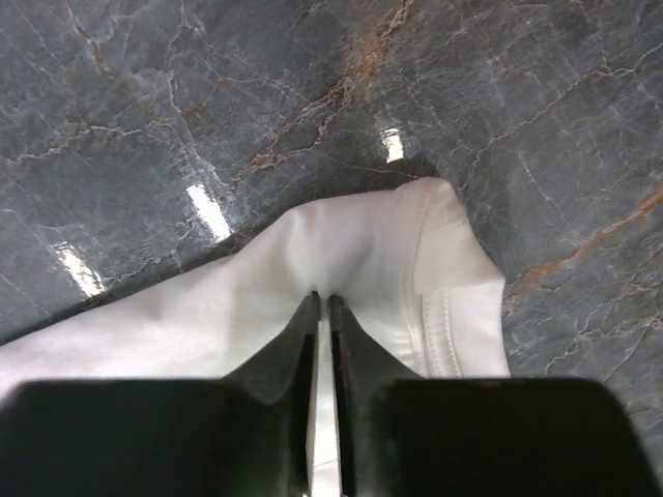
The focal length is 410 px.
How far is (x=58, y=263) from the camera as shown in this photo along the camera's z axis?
0.152m

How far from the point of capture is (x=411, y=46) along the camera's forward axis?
124 mm

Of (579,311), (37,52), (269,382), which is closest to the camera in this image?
(269,382)

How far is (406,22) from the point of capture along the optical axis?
0.399 feet

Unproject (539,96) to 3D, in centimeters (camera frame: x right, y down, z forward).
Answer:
(6.7, -4.9, 12.9)

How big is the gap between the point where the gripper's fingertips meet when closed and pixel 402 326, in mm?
33

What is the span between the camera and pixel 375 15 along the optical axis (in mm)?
121

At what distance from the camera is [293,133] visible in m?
0.134

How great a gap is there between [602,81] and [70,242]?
0.191m

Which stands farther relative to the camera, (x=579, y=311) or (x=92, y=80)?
(x=579, y=311)

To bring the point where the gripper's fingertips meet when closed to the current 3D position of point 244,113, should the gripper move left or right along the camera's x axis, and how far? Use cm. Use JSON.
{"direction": "left", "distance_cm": 2.6}

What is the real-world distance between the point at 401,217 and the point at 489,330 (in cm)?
5.9

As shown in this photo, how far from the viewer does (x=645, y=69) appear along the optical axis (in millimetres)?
126

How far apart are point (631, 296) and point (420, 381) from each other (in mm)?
163

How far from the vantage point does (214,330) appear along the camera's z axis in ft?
0.525

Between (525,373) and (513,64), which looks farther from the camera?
(525,373)

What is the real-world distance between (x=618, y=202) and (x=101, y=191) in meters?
0.183

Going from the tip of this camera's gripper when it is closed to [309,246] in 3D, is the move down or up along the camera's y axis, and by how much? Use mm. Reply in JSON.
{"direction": "up", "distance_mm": 22}

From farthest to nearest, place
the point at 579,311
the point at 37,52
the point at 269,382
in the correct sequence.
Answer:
the point at 579,311
the point at 37,52
the point at 269,382

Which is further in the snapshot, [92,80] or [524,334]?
[524,334]

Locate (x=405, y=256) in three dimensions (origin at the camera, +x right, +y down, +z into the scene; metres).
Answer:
(0.027, 0.002, 0.143)

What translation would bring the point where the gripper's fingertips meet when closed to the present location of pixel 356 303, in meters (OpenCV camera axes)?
(0.012, 0.000, 0.006)

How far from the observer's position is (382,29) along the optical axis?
0.401 ft

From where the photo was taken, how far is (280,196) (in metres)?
0.142

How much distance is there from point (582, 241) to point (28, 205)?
0.201 m

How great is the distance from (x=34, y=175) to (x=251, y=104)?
0.081 m

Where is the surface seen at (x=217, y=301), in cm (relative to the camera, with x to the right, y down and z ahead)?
(-4.3, 2.0, 15.3)
